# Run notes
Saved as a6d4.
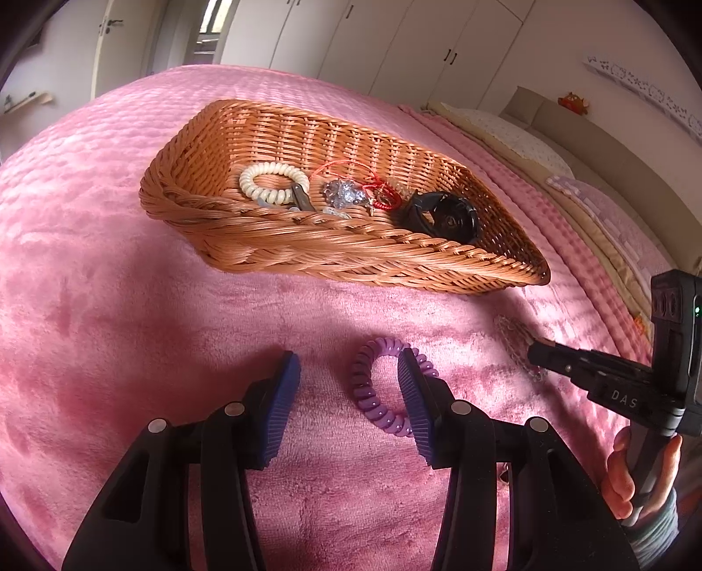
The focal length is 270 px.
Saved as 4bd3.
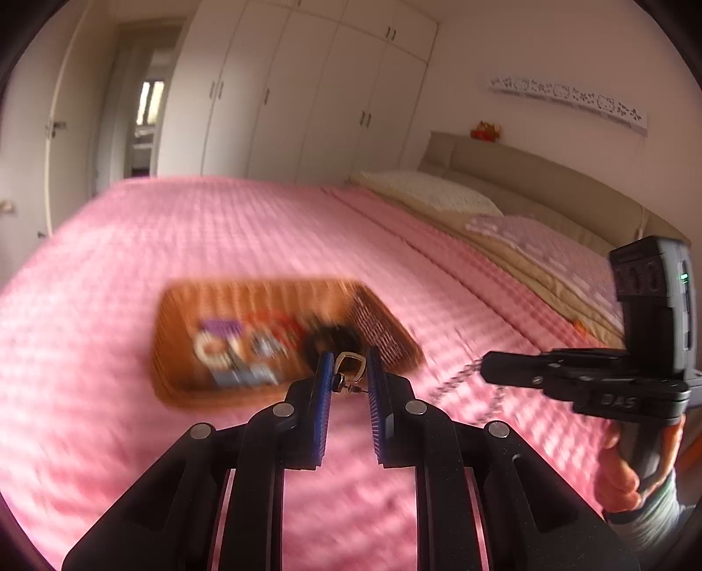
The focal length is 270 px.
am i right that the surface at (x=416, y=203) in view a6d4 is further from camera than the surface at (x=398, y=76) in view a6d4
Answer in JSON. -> {"result": false}
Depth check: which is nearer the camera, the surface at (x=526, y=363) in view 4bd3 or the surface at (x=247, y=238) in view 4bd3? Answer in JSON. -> {"result": "surface at (x=526, y=363) in view 4bd3"}
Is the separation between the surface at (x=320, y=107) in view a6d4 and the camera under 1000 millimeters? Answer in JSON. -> {"result": true}
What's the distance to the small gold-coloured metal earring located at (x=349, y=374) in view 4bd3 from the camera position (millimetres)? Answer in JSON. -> {"result_mm": 123}
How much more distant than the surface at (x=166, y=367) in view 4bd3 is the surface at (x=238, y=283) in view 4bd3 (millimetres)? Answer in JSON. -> {"result_mm": 137}
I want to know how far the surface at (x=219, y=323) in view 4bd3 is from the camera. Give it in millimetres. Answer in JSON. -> {"result_mm": 303}
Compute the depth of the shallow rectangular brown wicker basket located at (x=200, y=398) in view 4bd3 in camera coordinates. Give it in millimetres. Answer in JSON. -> {"result_mm": 177}
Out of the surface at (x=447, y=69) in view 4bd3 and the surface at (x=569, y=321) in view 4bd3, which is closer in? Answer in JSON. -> {"result": "surface at (x=569, y=321) in view 4bd3"}
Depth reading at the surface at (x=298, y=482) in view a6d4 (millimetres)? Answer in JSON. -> {"result_mm": 85}
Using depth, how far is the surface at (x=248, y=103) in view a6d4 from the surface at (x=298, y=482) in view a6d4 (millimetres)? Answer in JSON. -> {"result_mm": 272}
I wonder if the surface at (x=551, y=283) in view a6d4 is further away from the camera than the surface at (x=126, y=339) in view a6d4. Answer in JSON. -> {"result": true}
